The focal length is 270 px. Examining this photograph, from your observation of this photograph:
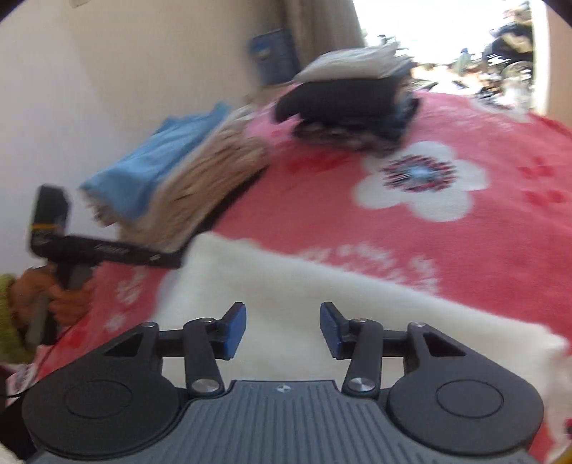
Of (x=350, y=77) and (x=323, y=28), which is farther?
(x=323, y=28)

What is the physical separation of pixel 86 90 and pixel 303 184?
3.845 feet

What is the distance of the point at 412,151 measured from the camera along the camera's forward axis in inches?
18.40

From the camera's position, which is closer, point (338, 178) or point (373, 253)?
point (373, 253)

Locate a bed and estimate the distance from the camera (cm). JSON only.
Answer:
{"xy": [483, 257], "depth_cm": 27.6}

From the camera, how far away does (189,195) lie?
1.392 ft

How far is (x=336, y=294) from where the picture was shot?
27.3 cm

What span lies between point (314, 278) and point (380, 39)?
7.282ft

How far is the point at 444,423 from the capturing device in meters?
0.040

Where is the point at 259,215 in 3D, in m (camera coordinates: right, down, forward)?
(-0.044, -0.052, 0.449)

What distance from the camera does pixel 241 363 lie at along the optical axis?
262 millimetres

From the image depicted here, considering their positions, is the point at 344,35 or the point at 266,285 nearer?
the point at 266,285

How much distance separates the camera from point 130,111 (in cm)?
103.8

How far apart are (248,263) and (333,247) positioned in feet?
0.381

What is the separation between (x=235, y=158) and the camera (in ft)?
1.546

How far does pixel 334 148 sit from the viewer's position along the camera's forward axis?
54.0 centimetres

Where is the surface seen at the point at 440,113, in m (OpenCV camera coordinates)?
(0.403, -0.343, 0.540)

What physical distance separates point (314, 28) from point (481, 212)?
1.751 m
